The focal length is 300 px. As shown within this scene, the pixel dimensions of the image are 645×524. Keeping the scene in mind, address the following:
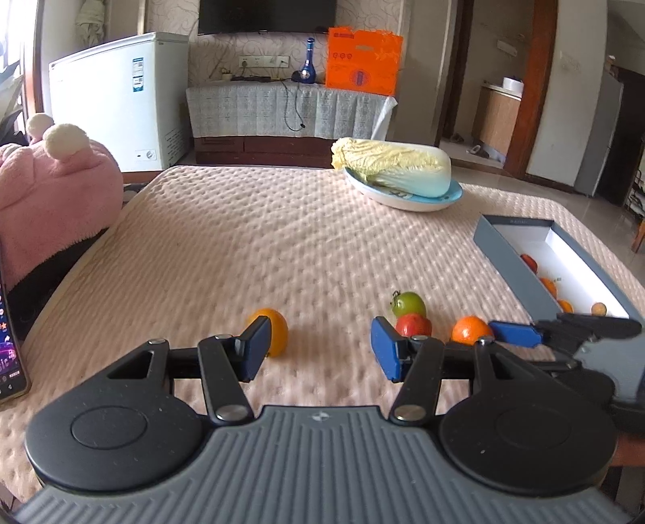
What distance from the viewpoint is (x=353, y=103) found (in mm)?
1552

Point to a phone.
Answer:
[10, 355]

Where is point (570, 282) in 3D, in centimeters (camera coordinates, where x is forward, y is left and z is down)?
(32.4, -36.1, 4.3)

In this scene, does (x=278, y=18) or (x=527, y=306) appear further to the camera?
(x=278, y=18)

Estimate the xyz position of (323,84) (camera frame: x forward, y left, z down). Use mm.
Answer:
(1713, -9, -1079)

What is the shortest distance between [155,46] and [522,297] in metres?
1.753

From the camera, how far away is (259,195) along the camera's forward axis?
0.441m

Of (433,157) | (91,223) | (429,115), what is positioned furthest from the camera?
(429,115)

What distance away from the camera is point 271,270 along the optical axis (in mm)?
305

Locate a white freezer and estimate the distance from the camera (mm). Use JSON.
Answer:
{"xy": [117, 97], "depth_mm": 1214}

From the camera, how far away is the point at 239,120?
1.598m

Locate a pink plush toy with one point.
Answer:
(53, 194)

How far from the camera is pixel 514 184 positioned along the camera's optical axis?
7.319 ft

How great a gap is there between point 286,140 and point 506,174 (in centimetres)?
208.5

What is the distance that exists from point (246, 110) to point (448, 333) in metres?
1.684

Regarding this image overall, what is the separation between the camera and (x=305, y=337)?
0.240 metres

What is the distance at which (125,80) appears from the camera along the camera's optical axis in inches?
45.82

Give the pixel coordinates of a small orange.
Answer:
(275,331)

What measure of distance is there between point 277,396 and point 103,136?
187.2cm

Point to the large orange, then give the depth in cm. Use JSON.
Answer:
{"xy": [470, 329], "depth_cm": 21.6}

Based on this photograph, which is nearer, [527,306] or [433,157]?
[527,306]

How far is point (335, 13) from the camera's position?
4.884 feet
